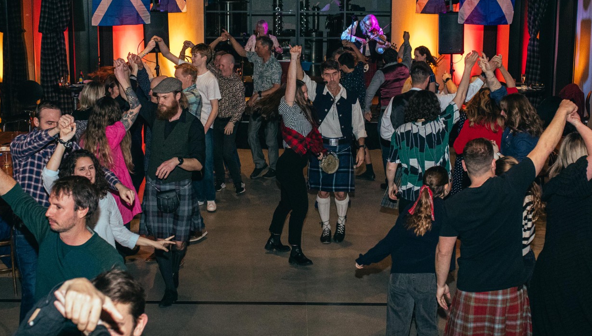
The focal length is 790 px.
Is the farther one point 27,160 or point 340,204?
point 340,204

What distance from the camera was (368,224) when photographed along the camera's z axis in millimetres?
8197

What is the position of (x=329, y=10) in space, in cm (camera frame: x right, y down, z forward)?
(63, -301, 1511)

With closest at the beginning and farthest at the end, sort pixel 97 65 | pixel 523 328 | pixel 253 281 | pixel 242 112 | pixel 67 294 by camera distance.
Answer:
pixel 67 294 → pixel 523 328 → pixel 253 281 → pixel 242 112 → pixel 97 65

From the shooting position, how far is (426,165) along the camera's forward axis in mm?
6236

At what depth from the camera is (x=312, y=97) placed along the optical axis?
7.45 m

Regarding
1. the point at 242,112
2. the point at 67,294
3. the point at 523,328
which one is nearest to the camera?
the point at 67,294

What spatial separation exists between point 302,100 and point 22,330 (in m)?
4.74

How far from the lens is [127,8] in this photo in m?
9.32

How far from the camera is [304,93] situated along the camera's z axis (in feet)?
23.0

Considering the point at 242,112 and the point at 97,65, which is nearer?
the point at 242,112

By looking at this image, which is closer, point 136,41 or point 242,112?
point 242,112

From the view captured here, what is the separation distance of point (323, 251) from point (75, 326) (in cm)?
484

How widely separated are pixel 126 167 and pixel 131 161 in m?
0.10

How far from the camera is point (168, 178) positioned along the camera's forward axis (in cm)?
587

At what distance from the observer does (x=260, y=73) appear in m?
9.69

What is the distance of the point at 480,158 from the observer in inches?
157

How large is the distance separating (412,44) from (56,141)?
35.1 ft

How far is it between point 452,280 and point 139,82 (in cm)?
379

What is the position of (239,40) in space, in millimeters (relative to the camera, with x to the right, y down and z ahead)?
(-1033, -2345, 14580)

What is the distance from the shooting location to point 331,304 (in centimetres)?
612

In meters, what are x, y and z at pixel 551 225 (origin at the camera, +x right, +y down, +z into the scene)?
(1.41, 0.32, 4.39)

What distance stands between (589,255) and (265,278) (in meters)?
3.03
